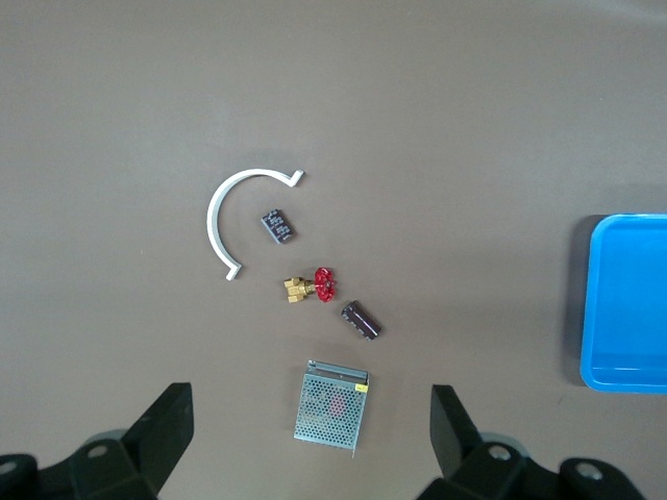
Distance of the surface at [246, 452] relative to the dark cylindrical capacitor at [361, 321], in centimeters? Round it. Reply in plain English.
I'd say 31 centimetres.

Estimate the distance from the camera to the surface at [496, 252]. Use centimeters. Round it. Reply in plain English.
Somewhere near 61 centimetres.

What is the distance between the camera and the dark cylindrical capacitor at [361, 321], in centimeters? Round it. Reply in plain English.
The dark cylindrical capacitor at [361, 321] sits about 61 centimetres away.

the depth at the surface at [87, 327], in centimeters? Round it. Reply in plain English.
67 centimetres.

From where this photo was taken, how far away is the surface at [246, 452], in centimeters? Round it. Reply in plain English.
Its depth is about 68 centimetres.

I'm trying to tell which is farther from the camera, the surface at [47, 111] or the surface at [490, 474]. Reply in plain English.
It would be the surface at [47, 111].

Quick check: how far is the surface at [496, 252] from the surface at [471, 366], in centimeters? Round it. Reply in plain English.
Best guess: 18 centimetres.

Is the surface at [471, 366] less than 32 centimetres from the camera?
no

